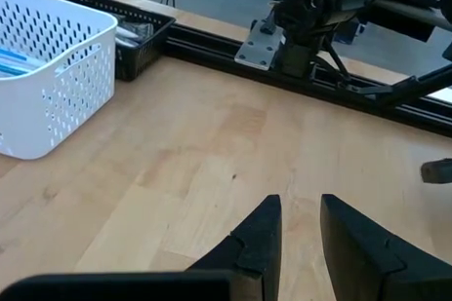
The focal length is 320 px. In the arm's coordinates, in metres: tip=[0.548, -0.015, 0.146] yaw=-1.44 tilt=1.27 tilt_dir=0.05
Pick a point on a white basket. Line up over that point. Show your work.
White basket: pixel (27, 79)
Going straight down, the gripper lands: below the image
Offset right in the image ~ -0.169 m
Offset up in the image ~ 0.122 m
Image right, in the arm's axes = (cos(yaw), sin(yaw)) = (cos(-1.44), sin(-1.44)) = (0.130, -0.991)
Image up, in the arm's axes = (-sin(yaw), cos(yaw)) = (0.991, 0.130)
Move = offset right * image right + offset up * image up = -0.169 * (0.130, -0.991) + 0.122 * (0.991, 0.130) = (0.099, 0.183) m
Target = tip + move = (0.548, -0.015) + (0.099, 0.183) = (0.647, 0.168) m
Length of the move = sqrt(0.099**2 + 0.183**2) = 0.208 m
Already lined up (within 0.02 m)? 0.208 >= 0.02, so no
